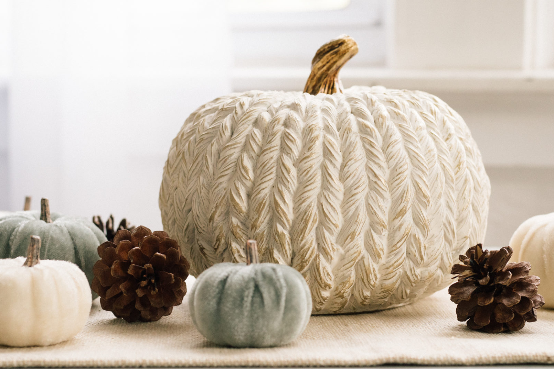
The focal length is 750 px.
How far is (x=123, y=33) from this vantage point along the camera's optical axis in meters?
1.45

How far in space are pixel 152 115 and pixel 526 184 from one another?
72 cm

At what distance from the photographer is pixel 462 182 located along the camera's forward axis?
73 cm

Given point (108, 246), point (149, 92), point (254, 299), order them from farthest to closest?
point (149, 92) → point (108, 246) → point (254, 299)

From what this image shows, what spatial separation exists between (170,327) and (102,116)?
0.86 m

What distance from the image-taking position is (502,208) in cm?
138

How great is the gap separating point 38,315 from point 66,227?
0.53ft

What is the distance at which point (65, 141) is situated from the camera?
1.47 metres

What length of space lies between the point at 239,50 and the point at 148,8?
0.28 m

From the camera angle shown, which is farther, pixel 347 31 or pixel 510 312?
pixel 347 31

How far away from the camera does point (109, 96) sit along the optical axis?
1.46m

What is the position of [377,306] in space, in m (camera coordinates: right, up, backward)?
(0.10, -0.12, -0.74)

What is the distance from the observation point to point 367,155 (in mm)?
691

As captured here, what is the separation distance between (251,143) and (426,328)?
0.24 metres

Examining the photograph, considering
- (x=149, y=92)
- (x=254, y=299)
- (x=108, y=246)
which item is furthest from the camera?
(x=149, y=92)

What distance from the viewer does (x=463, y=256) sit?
0.67 meters

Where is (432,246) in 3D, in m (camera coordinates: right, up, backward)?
(0.15, -0.06, -0.71)

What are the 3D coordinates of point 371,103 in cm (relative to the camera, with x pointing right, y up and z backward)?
(9, 8, -73)

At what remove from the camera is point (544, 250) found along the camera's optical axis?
74cm

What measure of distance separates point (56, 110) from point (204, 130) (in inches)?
33.0

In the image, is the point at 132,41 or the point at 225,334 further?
the point at 132,41

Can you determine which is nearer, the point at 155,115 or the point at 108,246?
the point at 108,246

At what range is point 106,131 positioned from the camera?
1469 millimetres
